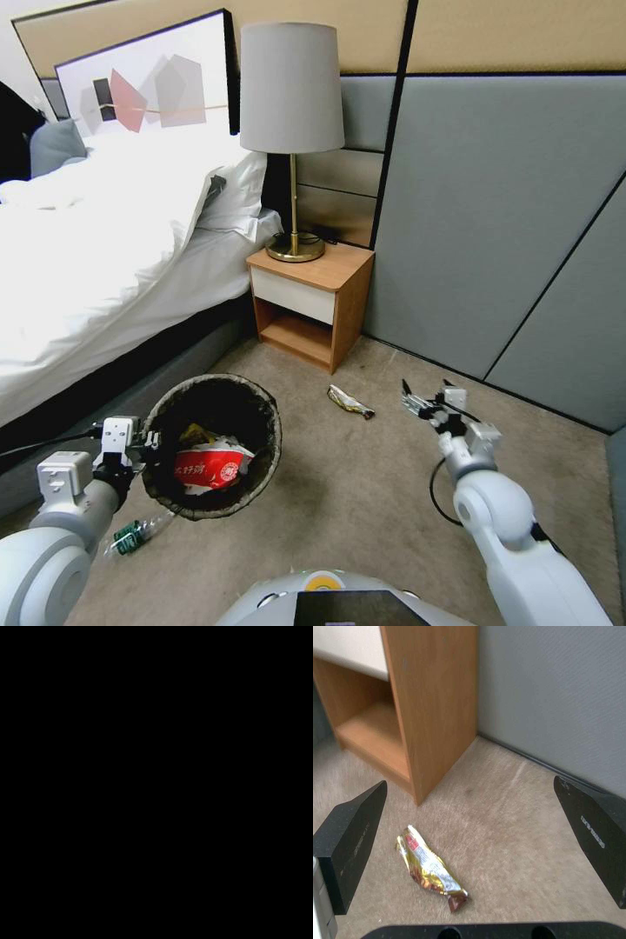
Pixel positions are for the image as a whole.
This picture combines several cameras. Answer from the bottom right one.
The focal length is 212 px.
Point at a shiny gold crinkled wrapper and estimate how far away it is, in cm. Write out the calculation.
Location: (431, 868)
Edge pixels: (399, 835), (460, 907)
Size in pixels = sqrt((460 - 399)^2 + (907 - 835)^2) = 94 px
Real size: about 21.0 cm
Distance from the camera = focal length * real size / size in pixels = 212 * 21.0 / 94 = 47.4 cm
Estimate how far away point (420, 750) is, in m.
0.571
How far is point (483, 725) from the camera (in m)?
0.772
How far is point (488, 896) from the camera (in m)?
0.457
